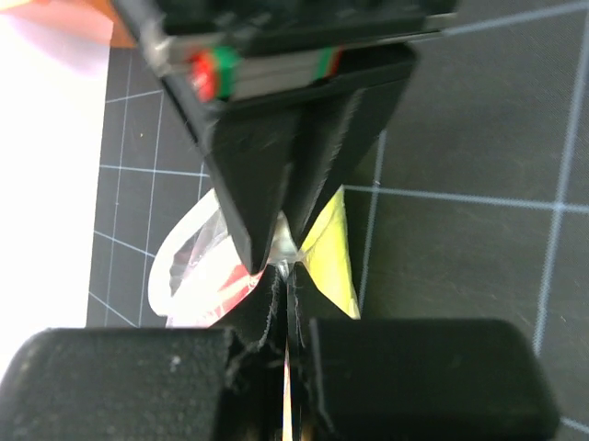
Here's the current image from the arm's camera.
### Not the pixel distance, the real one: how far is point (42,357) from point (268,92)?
2.3 inches.

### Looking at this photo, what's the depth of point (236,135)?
3.0 inches.

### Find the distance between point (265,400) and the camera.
2.3 inches.

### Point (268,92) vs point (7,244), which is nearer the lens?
Point (268,92).

